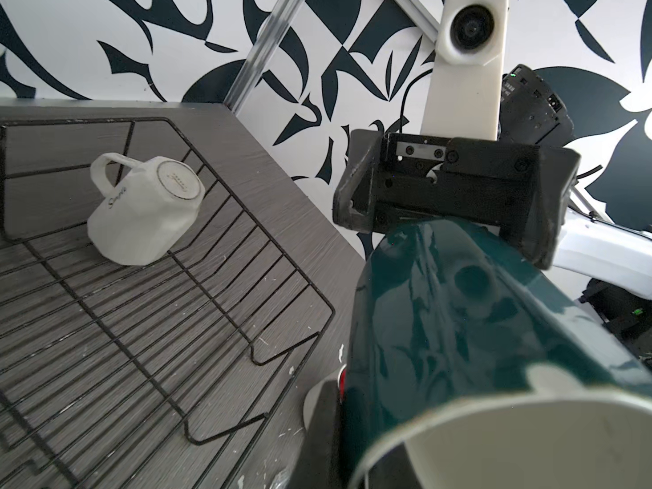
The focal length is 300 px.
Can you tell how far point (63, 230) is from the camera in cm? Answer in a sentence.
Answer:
I'd say 37 cm.
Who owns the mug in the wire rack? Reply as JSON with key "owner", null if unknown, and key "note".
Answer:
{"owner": null, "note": "The photo doesn't show who owns the mug."}
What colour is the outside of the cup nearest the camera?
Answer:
It is dark teal green.
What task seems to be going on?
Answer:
A robot seems to be handling cups at a wire dish rack, perhaps loading or unloading it.
